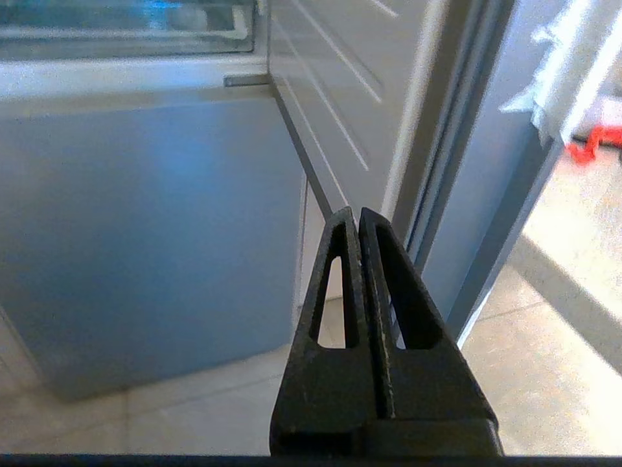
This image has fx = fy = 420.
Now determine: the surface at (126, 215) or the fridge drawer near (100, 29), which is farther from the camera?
The surface at (126, 215) is the more distant one.

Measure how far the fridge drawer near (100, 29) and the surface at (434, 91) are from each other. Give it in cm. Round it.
That's roughly 63 cm.

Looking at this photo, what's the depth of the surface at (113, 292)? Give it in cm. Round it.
It's 86 cm away.

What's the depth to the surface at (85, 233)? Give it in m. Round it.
Estimated at 0.75 m.

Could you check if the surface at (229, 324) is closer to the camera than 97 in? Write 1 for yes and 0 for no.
1

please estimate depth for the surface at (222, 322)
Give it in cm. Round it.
About 104 cm.

